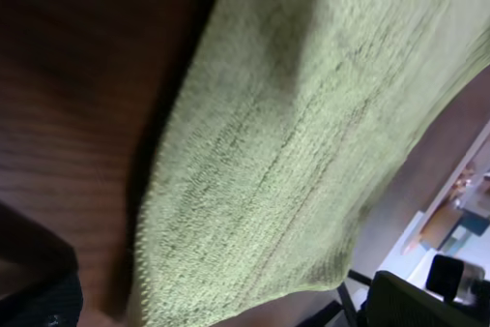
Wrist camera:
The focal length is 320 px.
What planar nudge makes the fingers point straight at the cloth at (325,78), in cm? 4.8 cm to the right, 4.9 cm up
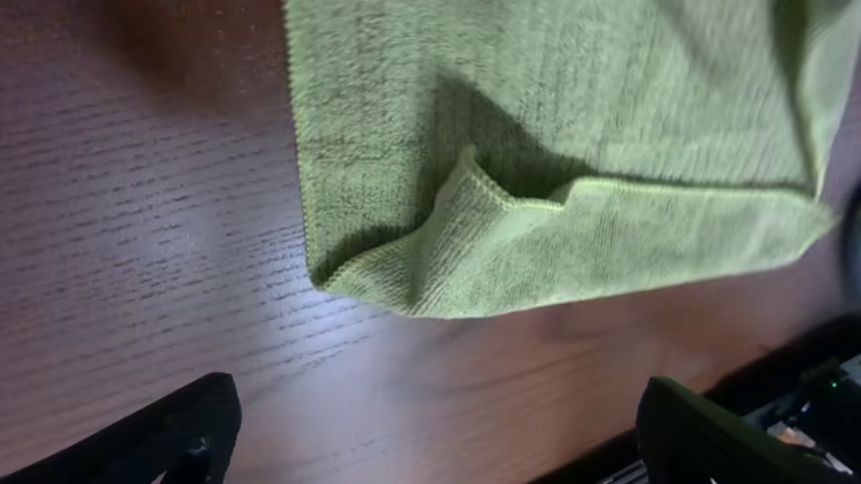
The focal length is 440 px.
What planar nudge makes the fingers point straight at the cloth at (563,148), in cm? 5.9 cm to the right, 2.4 cm up
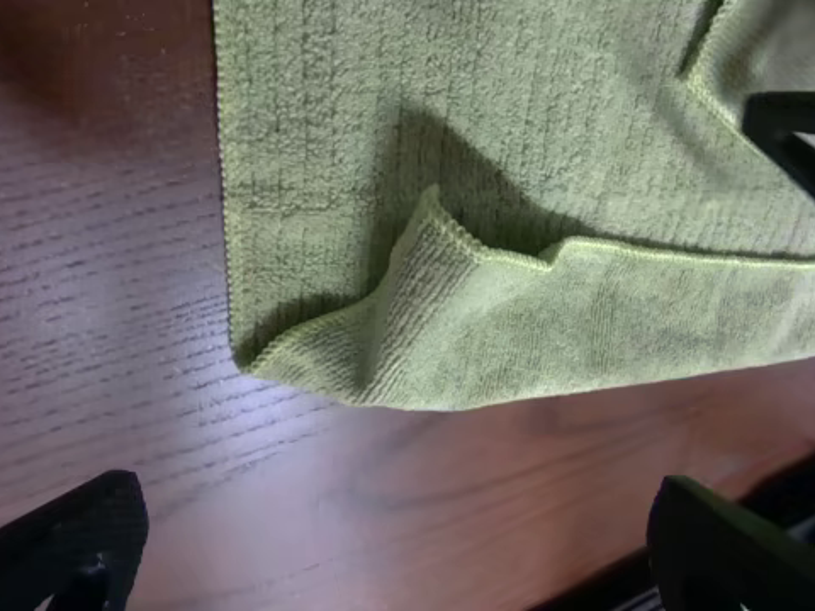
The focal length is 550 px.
What planar nudge makes the fingers point straight at the cloth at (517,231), in cm? 4.6 cm to the right, 0.9 cm up
